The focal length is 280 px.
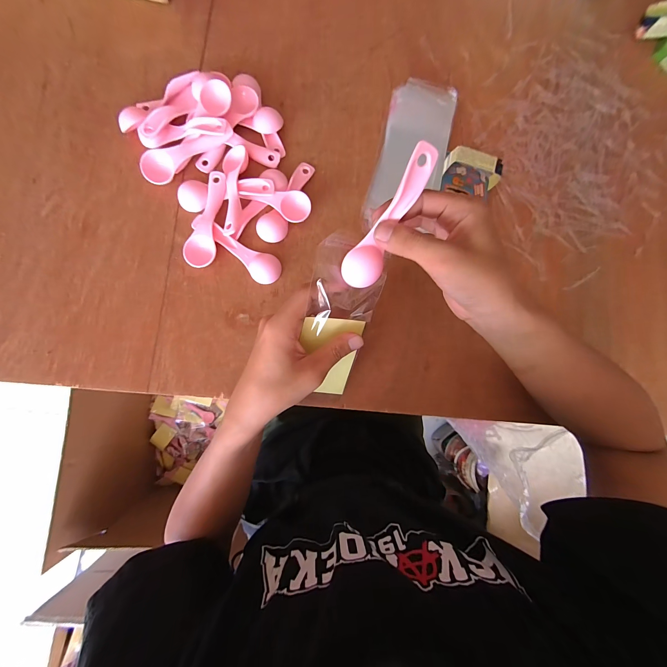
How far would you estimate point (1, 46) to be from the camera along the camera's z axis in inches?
12.99

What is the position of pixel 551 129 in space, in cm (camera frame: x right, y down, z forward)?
(30.8, -28.8, 39.5)

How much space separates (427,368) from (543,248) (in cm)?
22.9

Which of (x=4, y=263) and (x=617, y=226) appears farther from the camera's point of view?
(x=617, y=226)

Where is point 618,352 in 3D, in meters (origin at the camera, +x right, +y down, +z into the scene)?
(0.382, 0.026, 0.376)

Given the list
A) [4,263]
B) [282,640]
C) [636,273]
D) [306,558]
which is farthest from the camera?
[636,273]

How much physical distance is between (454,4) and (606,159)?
1.036 feet

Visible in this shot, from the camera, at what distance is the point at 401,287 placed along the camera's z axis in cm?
34.0

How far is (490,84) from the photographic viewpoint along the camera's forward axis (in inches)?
15.69

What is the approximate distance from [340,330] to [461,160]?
261 millimetres

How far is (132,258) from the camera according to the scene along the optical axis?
0.319 metres

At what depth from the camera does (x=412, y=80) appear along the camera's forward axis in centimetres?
36.0

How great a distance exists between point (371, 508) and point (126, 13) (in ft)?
2.282

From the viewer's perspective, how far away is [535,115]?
0.394 metres

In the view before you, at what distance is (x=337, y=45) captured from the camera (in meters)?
0.384

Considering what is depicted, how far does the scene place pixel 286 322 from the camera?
22.7cm

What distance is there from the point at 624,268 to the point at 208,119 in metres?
0.557

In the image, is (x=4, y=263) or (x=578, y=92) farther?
(x=578, y=92)

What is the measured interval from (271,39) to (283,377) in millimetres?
453

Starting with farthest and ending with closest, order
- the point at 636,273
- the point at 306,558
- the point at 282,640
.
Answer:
the point at 636,273 → the point at 306,558 → the point at 282,640

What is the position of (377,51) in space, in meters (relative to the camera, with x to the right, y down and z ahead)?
(0.060, -0.389, 0.387)

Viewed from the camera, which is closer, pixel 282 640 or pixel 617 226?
pixel 282 640

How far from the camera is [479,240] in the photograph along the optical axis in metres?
0.199
